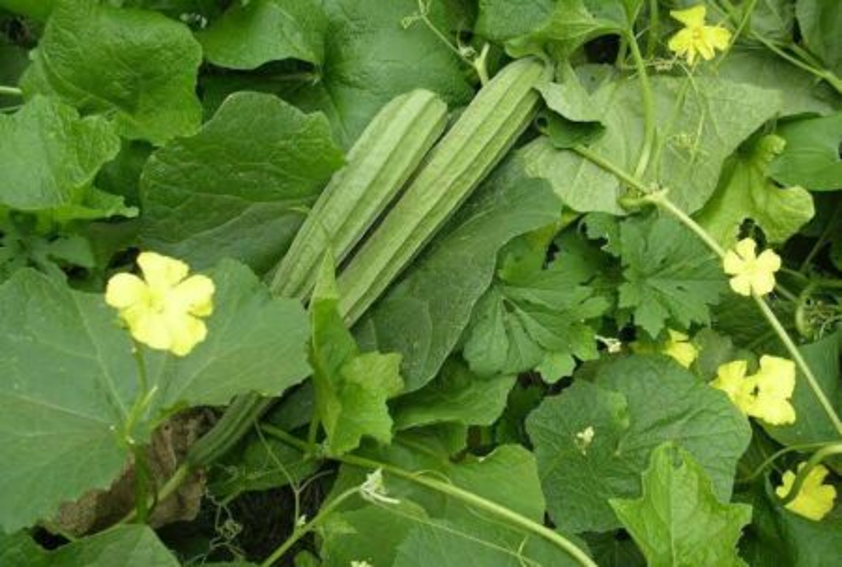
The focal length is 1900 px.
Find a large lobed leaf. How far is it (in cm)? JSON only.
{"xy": [627, 435], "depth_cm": 134.9}
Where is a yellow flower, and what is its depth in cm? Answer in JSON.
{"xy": [163, 304], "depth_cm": 109.2}
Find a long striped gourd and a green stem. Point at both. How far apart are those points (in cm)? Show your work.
Long striped gourd: at (414, 218), depth: about 137.2 cm
Green stem: at (646, 105), depth: about 144.5 cm
Difference in the image plane: about 19.7 cm
Depth difference = 144.5 - 137.2 = 7.3 cm
Total distance = sqrt(difference in the image plane^2 + depth difference^2) = sqrt(19.7^2 + 7.3^2) = 21.0 cm
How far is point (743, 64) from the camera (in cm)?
153.8
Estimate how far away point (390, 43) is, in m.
1.42
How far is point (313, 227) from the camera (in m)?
1.36
